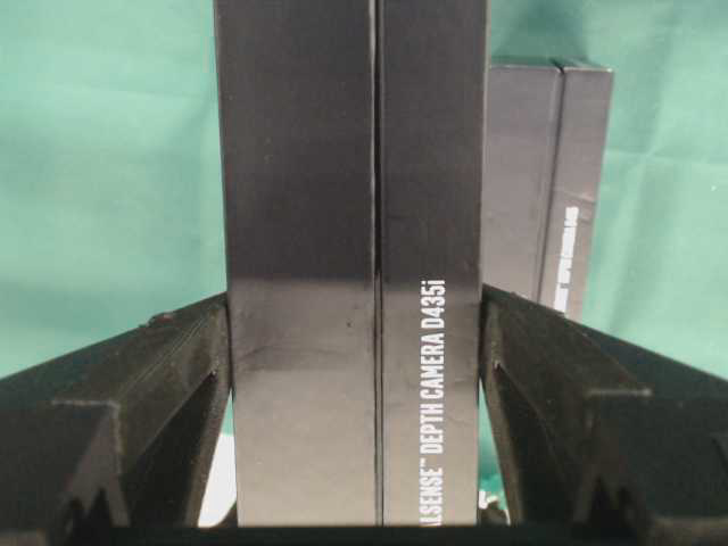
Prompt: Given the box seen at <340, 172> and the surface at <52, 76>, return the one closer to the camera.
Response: box seen at <340, 172>

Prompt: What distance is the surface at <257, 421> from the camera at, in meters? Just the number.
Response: 0.139

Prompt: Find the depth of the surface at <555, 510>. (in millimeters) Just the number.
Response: 114

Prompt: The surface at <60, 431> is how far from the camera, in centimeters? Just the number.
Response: 8.6

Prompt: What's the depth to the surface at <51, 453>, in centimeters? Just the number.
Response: 8.2

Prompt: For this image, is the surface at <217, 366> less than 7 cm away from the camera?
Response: No

